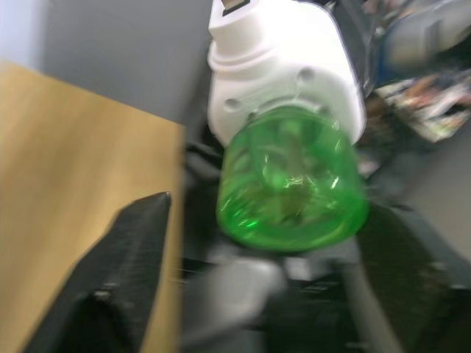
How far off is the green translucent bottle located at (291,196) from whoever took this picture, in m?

Its depth is about 0.082 metres.

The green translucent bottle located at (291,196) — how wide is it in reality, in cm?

Somewhere near 4.3 centimetres.

